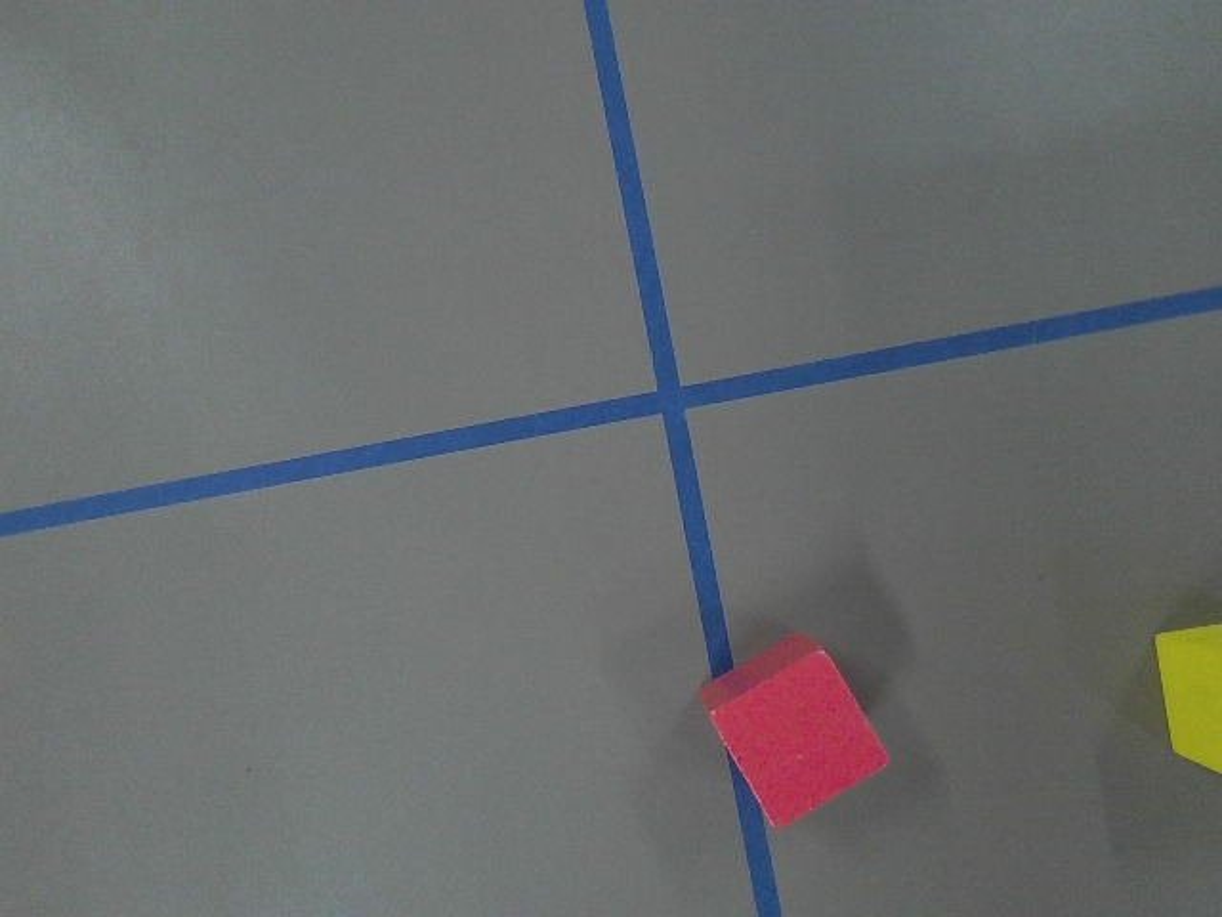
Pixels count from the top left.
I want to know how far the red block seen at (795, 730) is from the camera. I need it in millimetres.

339

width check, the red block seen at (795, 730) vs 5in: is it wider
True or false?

False.

